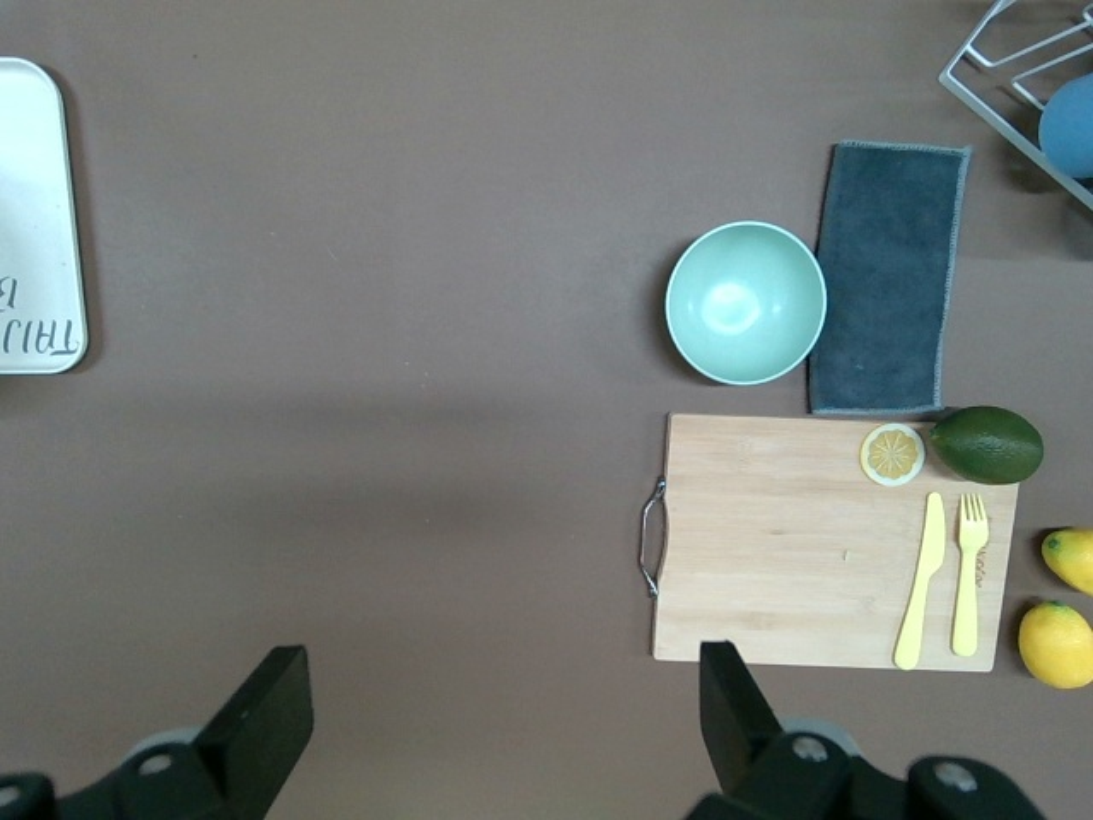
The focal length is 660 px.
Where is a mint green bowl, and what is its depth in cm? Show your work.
Pixel: (745, 303)
Edge pixels: (746, 222), (746, 383)
Size in pixels = 383 − 222 = 161 px
True size ≈ 13.4 cm
Depth = focal length × true size / size in pixels = 660 × 13.4 / 161 = 54.9 cm
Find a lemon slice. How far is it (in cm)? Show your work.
Pixel: (894, 451)
Edge pixels: (859, 455), (924, 455)
Size in pixels = 924 − 859 = 65 px
True size ≈ 6.0 cm
Depth = focal length × true size / size in pixels = 660 × 6.0 / 65 = 60.9 cm
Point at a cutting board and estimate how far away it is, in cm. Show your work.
Pixel: (791, 554)
Edge pixels: (667, 536), (1008, 549)
Size in pixels = √((1008 − 667)² + (549 − 536)²) = 341 px
True size ≈ 32.3 cm
Depth = focal length × true size / size in pixels = 660 × 32.3 / 341 = 62.5 cm
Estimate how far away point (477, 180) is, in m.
0.578
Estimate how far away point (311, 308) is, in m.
0.591
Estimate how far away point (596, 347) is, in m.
0.598
